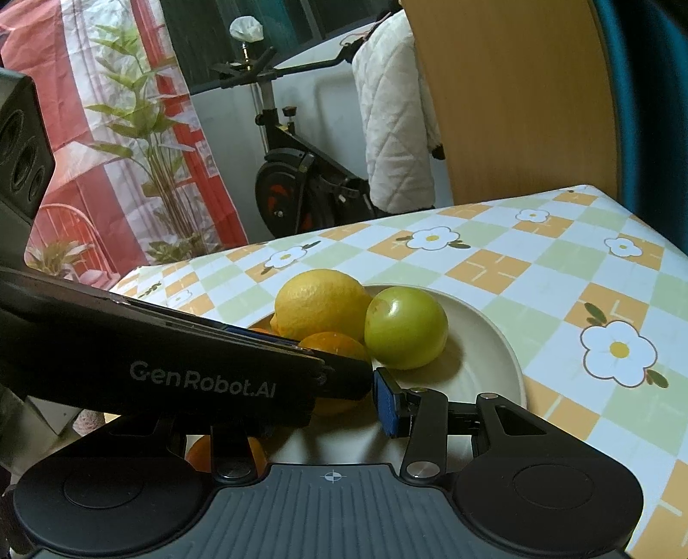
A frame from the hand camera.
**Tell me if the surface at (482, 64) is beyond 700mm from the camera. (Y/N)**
N

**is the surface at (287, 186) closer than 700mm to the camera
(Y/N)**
N

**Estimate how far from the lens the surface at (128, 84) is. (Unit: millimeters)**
Estimated at 732mm.

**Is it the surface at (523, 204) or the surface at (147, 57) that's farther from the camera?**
The surface at (147, 57) is deeper.

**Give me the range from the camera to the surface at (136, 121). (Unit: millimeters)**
The camera is 801mm from the surface at (136, 121).

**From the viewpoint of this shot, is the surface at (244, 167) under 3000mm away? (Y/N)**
Y

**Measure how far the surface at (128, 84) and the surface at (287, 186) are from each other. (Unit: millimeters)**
Straight line: 764mm.

